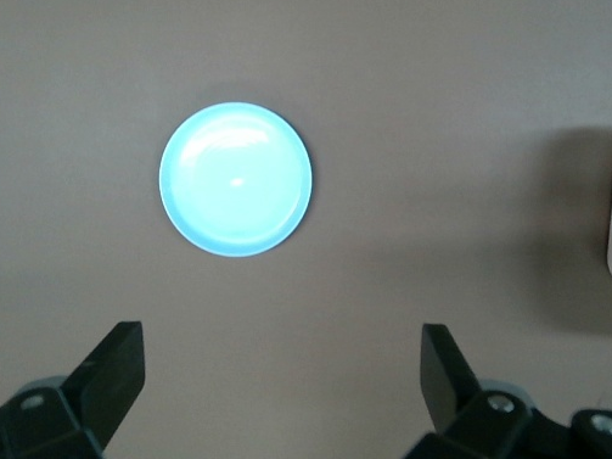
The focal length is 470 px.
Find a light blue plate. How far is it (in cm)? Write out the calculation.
Position in the image: (236, 179)
Opposite edges: (235, 102), (235, 256)
Span in the image = 256 - 102 = 154 px
Actual span ≈ 18.7 cm
Depth = focal length * actual span / span in the image = 470 * 18.7 / 154 = 57.1 cm
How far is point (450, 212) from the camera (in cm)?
58.1
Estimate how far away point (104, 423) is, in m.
0.124
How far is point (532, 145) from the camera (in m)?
0.576
